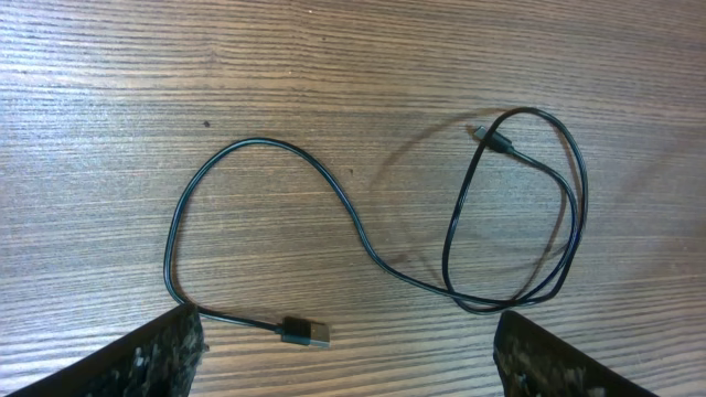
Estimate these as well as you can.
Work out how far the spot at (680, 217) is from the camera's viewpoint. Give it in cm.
Maybe 27.4 centimetres.
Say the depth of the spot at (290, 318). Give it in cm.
The spot at (290, 318) sits about 21.2 centimetres away.
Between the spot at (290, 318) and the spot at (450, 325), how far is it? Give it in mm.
108 millimetres or so.
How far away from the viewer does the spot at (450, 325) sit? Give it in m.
Roughly 0.241 metres from the viewpoint.
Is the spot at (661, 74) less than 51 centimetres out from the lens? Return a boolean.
true
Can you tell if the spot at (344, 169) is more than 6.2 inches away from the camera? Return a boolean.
true
